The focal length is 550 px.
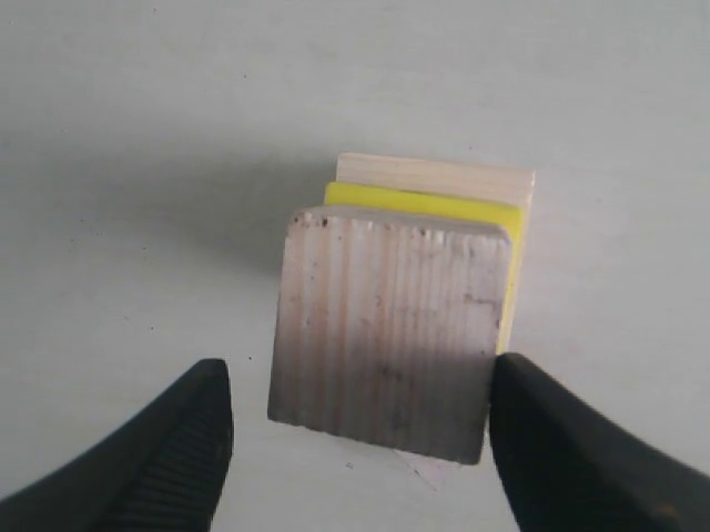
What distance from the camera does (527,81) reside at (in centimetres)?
28.4

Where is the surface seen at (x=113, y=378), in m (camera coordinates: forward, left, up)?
(0.371, 0.161, -0.089)

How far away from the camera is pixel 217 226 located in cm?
33.9

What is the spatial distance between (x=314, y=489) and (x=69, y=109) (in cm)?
28.9

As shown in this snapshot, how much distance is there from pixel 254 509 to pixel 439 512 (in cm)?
11.9

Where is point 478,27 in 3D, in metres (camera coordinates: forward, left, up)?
(0.288, -0.066, 0.114)

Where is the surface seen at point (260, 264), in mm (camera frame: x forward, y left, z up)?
(334, 57, -11)

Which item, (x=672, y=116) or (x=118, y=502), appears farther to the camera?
(x=672, y=116)

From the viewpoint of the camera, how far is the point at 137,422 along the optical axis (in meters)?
0.090

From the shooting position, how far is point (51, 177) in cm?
36.8

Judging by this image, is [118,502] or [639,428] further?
[639,428]

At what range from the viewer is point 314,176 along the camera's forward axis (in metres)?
0.320

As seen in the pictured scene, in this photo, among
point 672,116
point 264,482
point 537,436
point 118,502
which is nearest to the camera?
point 118,502

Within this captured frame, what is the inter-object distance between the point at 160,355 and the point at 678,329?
11.90 inches

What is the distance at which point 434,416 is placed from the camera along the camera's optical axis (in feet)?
0.382

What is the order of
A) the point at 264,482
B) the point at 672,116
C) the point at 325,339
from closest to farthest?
the point at 325,339
the point at 672,116
the point at 264,482

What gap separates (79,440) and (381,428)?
343mm

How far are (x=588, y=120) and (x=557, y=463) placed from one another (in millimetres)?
232

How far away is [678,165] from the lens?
0.270m

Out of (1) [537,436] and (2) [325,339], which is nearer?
(1) [537,436]

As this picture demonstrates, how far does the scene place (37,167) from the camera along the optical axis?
1.213ft

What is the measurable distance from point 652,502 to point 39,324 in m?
0.407

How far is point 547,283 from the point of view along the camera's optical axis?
291 millimetres
